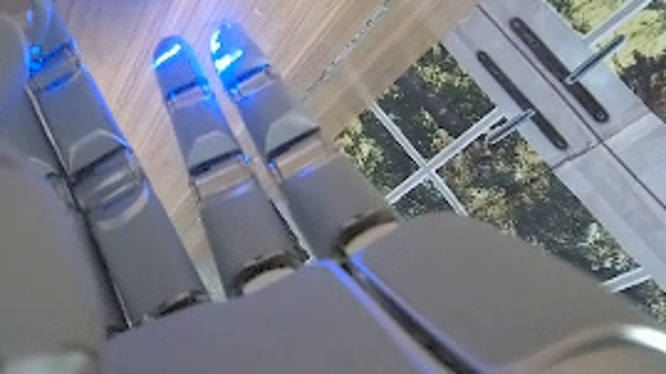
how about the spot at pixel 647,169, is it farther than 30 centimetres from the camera Yes
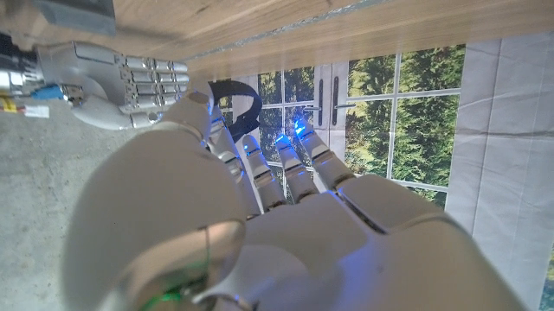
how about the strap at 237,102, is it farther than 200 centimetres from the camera No
